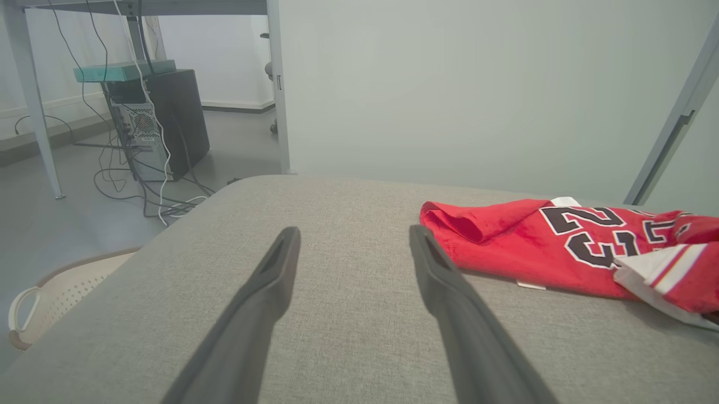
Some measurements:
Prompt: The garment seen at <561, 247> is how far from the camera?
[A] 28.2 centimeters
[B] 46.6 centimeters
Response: A

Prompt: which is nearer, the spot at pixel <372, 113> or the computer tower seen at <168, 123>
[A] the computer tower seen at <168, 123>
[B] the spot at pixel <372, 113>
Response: B

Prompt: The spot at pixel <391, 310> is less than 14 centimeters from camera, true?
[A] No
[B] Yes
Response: A

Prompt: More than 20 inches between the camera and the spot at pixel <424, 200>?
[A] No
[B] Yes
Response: A

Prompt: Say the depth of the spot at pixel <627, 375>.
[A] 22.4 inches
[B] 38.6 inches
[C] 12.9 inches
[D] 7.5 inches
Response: D

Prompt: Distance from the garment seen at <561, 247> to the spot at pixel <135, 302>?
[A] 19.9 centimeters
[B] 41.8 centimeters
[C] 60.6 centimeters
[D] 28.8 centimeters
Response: B

